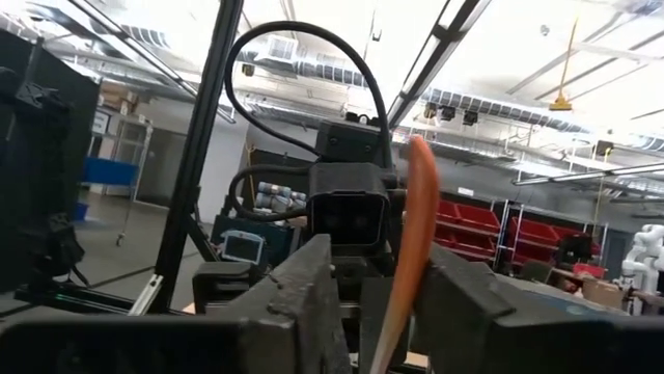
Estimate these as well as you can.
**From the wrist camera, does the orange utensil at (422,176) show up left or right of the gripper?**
right

